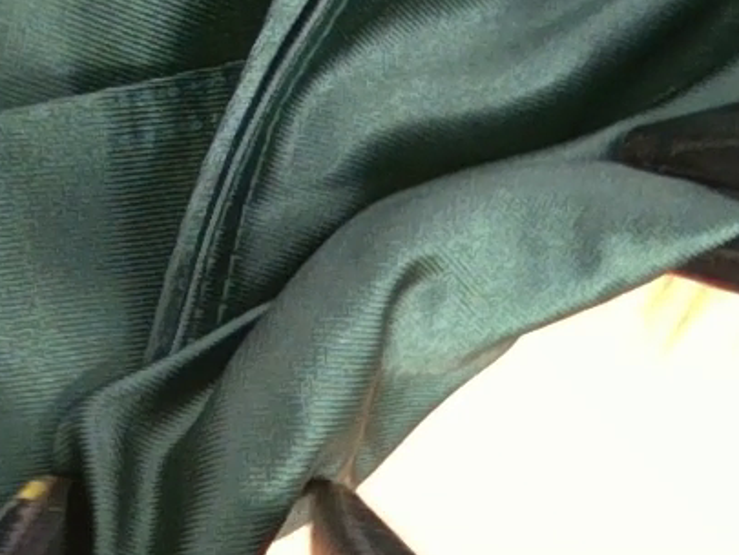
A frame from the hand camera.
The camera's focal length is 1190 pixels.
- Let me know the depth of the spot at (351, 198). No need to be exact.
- Roughly 16cm from the viewpoint.
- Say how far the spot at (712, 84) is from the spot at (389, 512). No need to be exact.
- Best guess: 8cm.
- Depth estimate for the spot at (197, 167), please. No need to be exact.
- Roughly 15cm from the viewpoint.
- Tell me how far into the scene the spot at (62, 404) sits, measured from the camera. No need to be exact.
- Roughly 15cm.
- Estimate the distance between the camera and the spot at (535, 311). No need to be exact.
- It's 15cm away.
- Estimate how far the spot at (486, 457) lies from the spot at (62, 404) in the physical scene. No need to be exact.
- Just about 8cm.
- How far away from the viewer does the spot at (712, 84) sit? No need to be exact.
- About 18cm.
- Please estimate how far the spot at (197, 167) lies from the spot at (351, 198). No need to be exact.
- Looks like 2cm.
